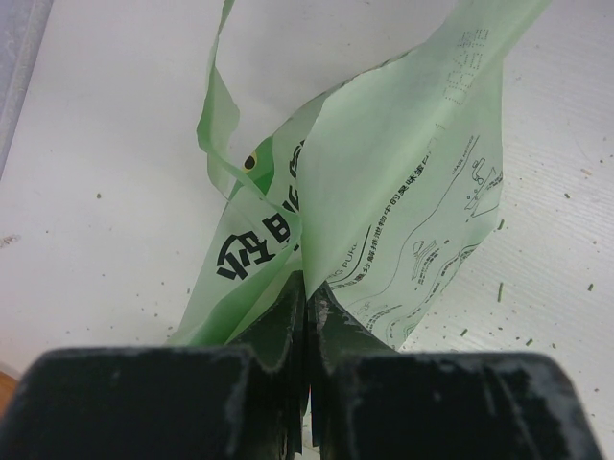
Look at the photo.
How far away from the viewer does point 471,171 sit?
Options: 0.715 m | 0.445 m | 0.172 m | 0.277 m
0.172 m
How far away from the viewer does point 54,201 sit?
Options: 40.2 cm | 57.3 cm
40.2 cm
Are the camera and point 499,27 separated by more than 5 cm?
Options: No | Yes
Yes
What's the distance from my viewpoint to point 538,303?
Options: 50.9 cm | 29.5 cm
29.5 cm
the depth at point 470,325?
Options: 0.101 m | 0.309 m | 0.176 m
0.309 m
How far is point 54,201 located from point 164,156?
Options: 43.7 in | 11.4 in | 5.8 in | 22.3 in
5.8 in
